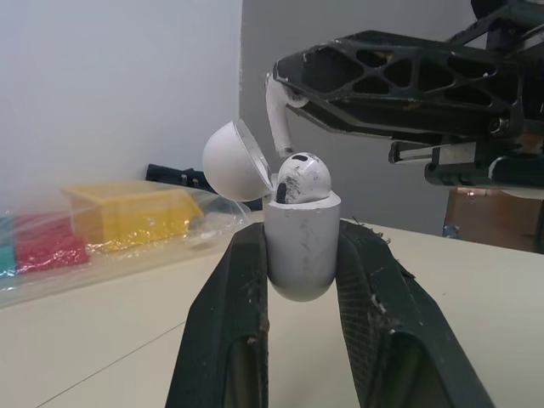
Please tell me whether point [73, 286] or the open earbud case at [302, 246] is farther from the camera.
Point [73, 286].
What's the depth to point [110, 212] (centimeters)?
Around 44.9 cm.
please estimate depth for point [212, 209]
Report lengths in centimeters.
Around 53.7 cm.
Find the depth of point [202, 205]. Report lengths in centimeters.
Around 52.7 cm.
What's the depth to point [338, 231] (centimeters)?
Around 8.5 cm.
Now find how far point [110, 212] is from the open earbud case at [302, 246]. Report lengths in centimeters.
Around 43.3 cm.
